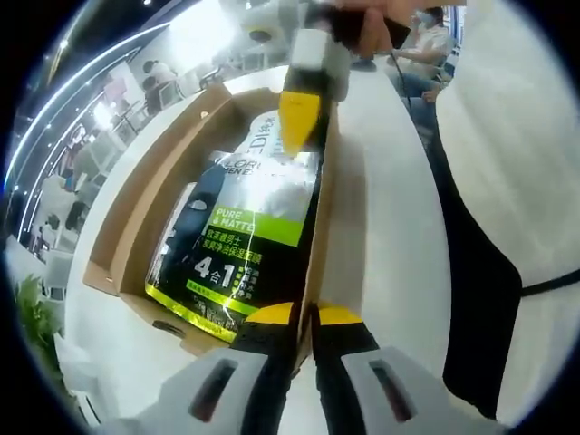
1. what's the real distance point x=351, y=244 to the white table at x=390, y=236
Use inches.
1.6in.
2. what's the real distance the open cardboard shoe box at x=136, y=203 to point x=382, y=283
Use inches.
9.9in.
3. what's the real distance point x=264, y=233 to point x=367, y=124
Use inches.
10.0in.
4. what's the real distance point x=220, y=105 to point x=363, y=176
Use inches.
8.6in.
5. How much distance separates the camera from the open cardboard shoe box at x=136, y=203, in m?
0.139m.
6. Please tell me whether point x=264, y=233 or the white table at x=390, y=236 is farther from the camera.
The white table at x=390, y=236.
